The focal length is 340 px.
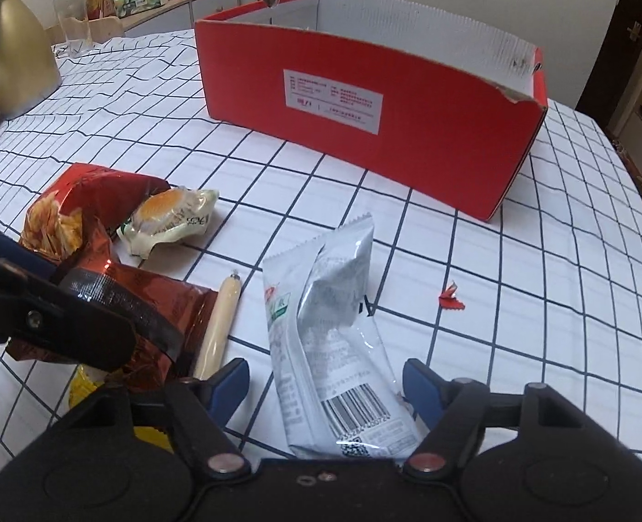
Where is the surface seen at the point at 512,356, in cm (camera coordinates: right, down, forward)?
(11.4, 5.5, 17.4)

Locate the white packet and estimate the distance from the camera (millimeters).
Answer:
[331,330], 159 millimeters

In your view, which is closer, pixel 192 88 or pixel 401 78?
pixel 401 78

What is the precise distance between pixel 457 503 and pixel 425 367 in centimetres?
8.7

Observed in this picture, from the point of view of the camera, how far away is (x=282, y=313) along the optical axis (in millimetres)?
150

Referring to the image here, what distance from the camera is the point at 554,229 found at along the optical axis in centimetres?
23.8

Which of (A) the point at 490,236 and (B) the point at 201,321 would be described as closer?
(B) the point at 201,321

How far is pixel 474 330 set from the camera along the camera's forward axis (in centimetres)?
18.5

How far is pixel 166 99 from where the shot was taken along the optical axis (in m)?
0.345

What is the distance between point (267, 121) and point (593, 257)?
30.6 cm

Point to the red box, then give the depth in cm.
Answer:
(381, 124), 22.2 cm

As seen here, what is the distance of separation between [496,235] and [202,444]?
237mm

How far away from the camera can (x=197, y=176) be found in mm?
258

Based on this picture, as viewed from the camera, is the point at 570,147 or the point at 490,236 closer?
the point at 490,236

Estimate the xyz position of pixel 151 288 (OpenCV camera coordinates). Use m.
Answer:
(-0.079, 0.012, 0.146)

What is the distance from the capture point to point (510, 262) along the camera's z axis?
0.216m

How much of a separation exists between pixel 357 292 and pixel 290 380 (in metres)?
0.060

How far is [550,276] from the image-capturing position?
0.687 ft

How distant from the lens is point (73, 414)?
63 mm
